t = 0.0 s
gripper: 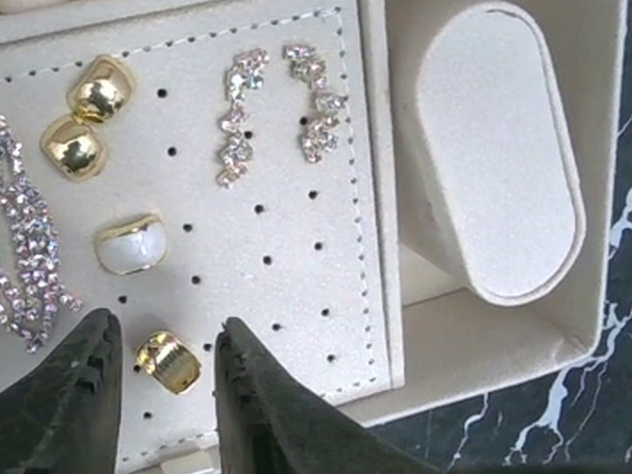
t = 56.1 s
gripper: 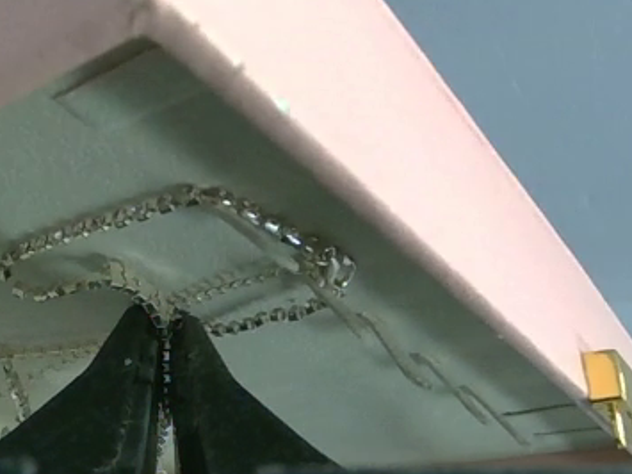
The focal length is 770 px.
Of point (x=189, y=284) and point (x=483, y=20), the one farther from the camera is point (x=483, y=20).
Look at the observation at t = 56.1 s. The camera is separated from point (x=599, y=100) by 593 mm.
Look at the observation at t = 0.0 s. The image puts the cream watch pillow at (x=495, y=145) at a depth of 171 mm.
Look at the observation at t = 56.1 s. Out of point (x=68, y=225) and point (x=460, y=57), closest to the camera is point (x=68, y=225).
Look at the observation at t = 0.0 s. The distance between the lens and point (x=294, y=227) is 168 mm.
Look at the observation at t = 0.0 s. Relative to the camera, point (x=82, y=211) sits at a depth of 146 mm.
